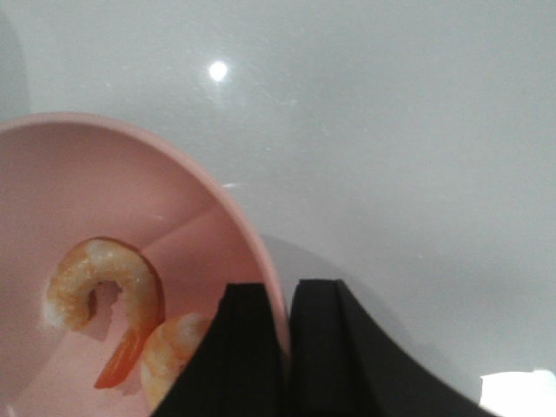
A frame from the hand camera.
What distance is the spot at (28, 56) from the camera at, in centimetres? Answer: 22.1
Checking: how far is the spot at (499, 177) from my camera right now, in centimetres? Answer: 15.6
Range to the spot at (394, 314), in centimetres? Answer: 16.2
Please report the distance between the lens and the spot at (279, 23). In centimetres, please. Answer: 18.5
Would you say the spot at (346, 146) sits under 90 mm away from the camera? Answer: No.
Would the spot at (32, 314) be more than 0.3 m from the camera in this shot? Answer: No.
